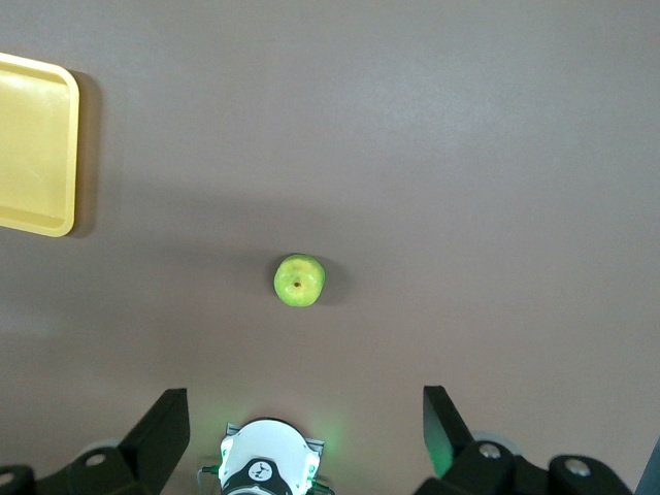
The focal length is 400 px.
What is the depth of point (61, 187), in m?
0.649
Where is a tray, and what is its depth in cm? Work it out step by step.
Location: (39, 97)
Edges: (39, 62), (39, 233)
Size in pixels = 233 - 62 = 171 px
Actual size ≈ 26.0 cm
Distance from the camera = focal length * actual size / size in pixels = 400 * 26.0 / 171 = 60.8 cm
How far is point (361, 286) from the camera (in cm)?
66.7
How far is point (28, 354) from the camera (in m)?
0.740
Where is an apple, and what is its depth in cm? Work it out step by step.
Location: (301, 273)
Edges: (299, 254), (299, 306)
Size in pixels = 306 - 254 = 52 px
Actual size ≈ 8.1 cm
Distance from the camera = focal length * actual size / size in pixels = 400 * 8.1 / 52 = 62.3 cm
